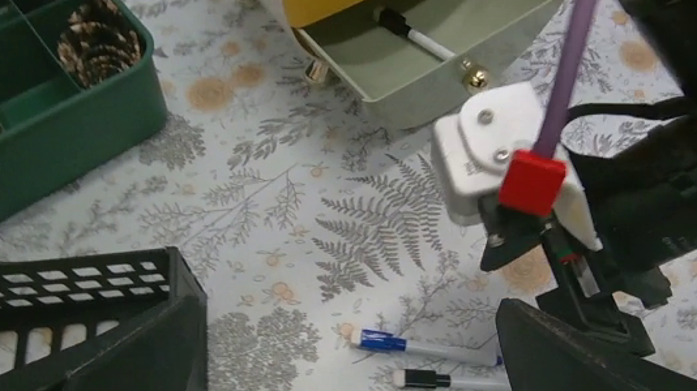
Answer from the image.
find the forward offset of the markers seen at column 428, row 348 from the fingertips along the gripper's pointing direction
I need it in inches. Number only.
3.9
How far left or right should I steer the arm to line up with the markers seen at column 428, row 348? I need it in inches.
right: 2.2
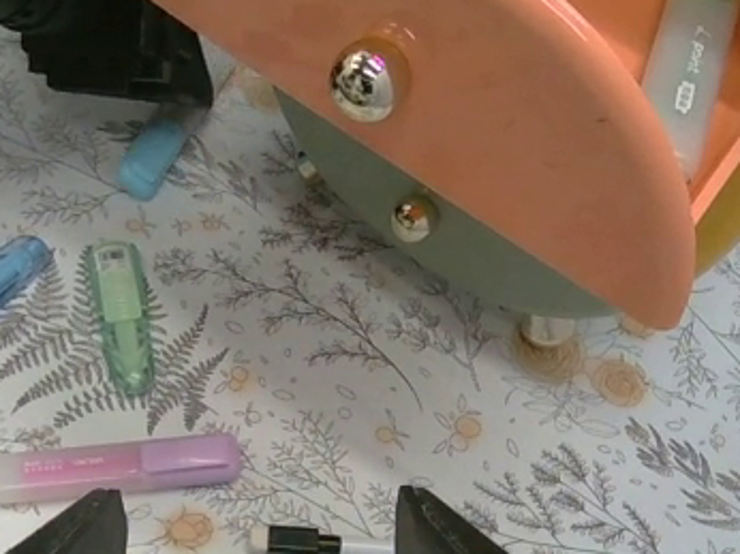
find the forward offset of the small black-capped pen seen at column 319, row 544 from the fingertips along the gripper's pointing direction
I need it in inches. Number only.
4.5
How far left or right should I steer the arm to line up with the small black-capped pen seen at column 319, row 544? I need it in inches.
right: 1.0
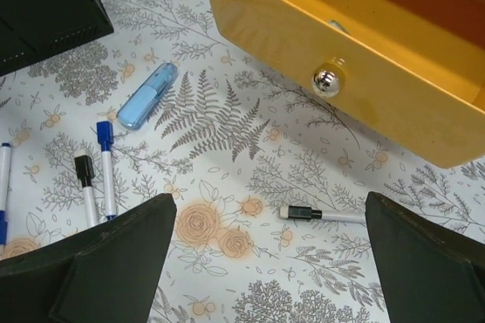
find the forward offset of the yellow drawer seen at column 377, row 97 from the fingertips along the gripper's pointing direction
I need it in inches. Number only.
4.0
How far left or right should I steer the arm to line up with the yellow drawer seen at column 377, row 97? I need it in inches.
right: 2.9
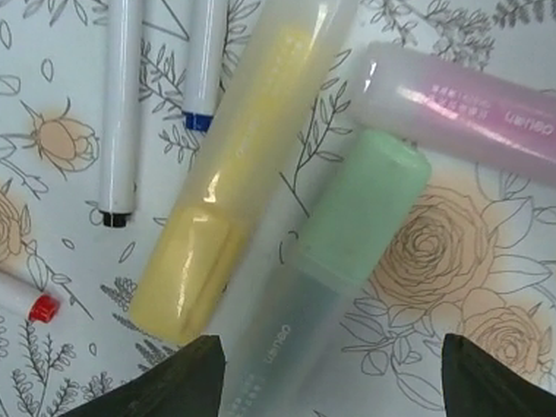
find the forward offset of the pink highlighter seen at column 540, row 136 from the fingertips along the gripper's pointing direction
I need it in inches. Number only.
2.1
How far left or right should I steer the arm to line up with the yellow highlighter seen at column 240, row 166? I need it in inches.
left: 1.0
